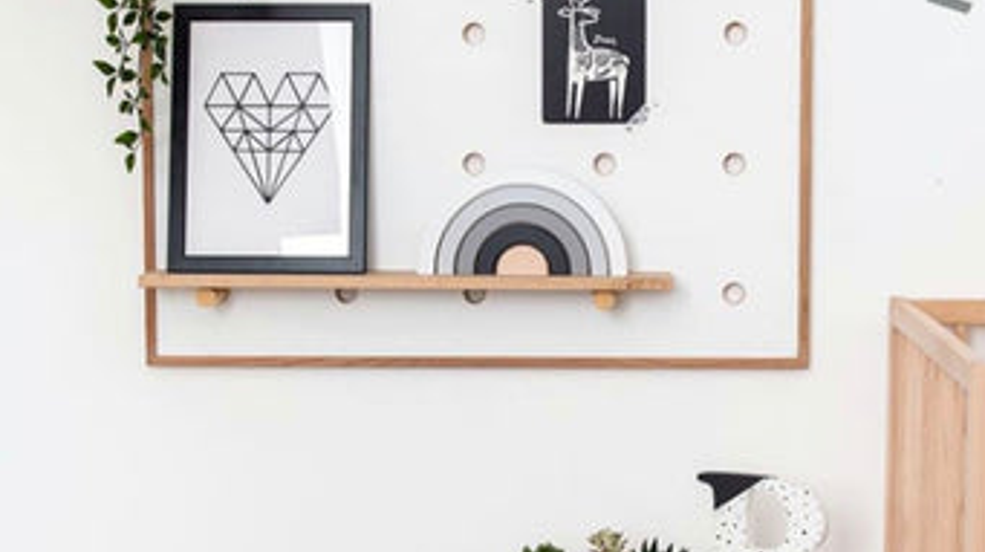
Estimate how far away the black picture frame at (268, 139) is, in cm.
203.3
